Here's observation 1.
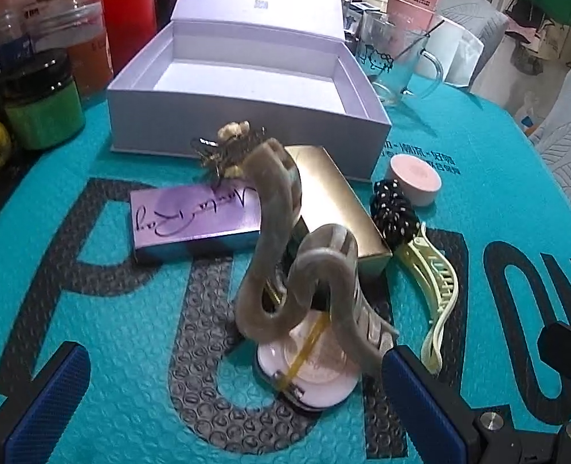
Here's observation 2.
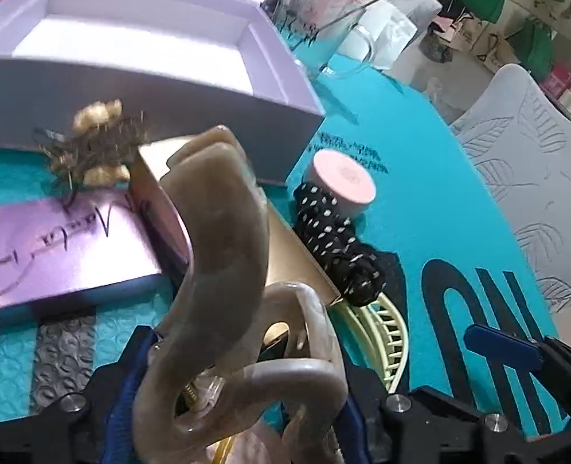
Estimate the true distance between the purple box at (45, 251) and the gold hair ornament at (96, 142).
51 mm
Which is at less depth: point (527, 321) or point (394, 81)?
point (527, 321)
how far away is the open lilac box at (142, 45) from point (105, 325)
260 mm
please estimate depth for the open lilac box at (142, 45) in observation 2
268 mm
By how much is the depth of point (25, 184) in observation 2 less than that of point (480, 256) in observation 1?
124 mm
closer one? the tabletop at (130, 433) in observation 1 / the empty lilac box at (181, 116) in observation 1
the tabletop
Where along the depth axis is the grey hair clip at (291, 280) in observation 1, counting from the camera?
157 mm
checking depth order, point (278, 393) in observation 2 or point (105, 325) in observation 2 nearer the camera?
point (278, 393) in observation 2
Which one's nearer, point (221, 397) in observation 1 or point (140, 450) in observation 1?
point (140, 450) in observation 1
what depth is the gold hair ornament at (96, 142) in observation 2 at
129 mm
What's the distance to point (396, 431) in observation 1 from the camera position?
158 mm
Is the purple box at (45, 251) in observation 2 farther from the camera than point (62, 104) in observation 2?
no
